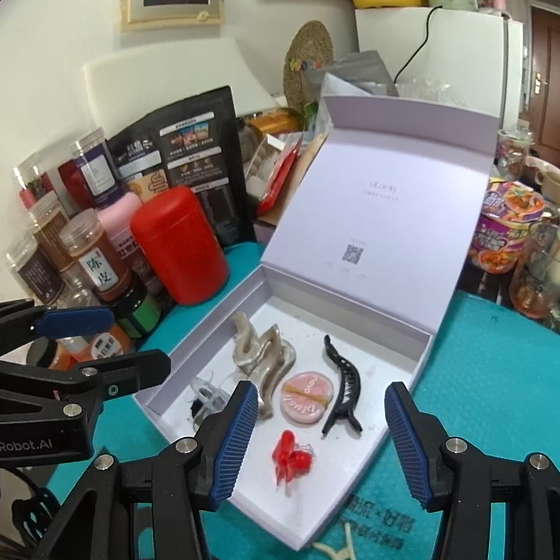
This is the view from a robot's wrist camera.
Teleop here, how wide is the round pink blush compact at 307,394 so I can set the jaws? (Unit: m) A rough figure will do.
0.05 m
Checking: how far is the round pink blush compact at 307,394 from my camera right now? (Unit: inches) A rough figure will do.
11 in
